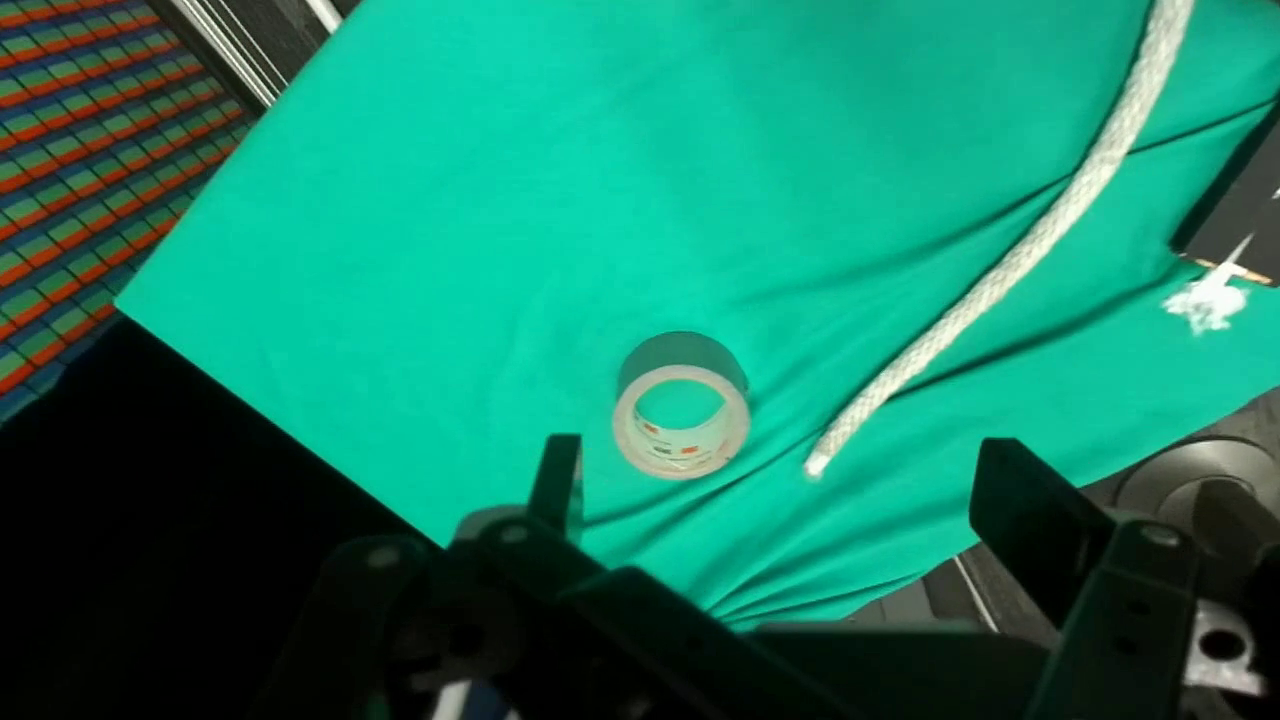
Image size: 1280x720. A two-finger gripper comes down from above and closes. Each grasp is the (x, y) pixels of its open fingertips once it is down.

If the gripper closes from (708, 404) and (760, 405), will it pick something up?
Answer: Yes

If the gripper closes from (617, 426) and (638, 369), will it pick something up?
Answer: No

